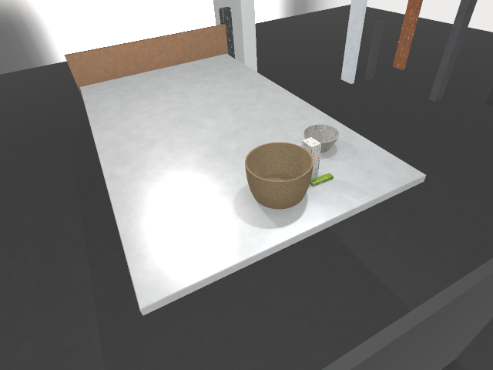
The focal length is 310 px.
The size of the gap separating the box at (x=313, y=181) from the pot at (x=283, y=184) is 19 millimeters.
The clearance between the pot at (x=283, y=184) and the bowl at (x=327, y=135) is 131 millimeters.
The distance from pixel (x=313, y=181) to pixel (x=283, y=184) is 191 millimeters.
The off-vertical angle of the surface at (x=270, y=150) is 2°.
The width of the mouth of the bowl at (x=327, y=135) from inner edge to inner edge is 121 millimeters.
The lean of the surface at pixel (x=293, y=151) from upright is 2°.
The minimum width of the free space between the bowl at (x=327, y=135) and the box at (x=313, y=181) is 115 millimeters.
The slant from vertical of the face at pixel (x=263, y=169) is 13°.
